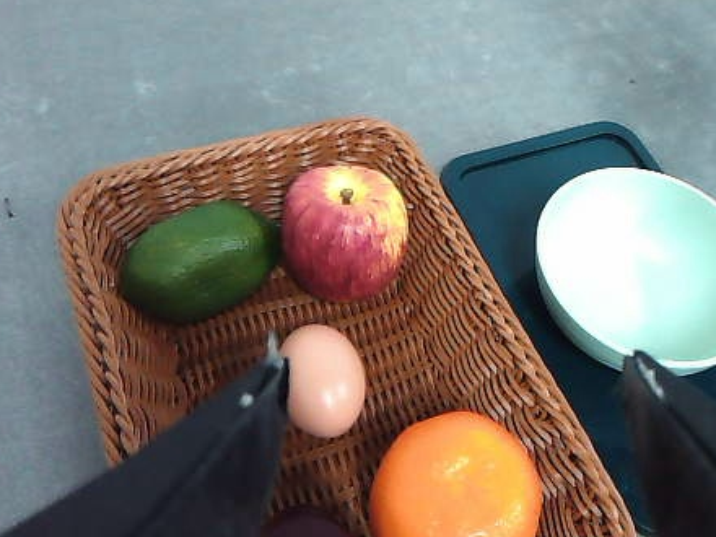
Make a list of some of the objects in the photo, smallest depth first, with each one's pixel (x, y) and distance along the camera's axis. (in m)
1. brown egg: [327, 384], 0.363 m
2. green avocado: [199, 262], 0.380 m
3. red apple: [345, 230], 0.385 m

